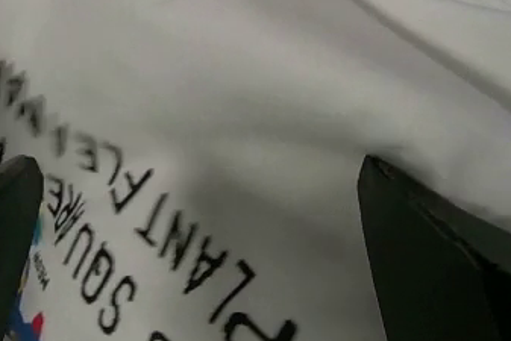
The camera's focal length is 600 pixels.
For the fingertips to be even with the white cloth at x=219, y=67, the arm must advance 4.1 cm.
In the left-right direction, the white cloth is displaced from the claw by 0.4 cm right.
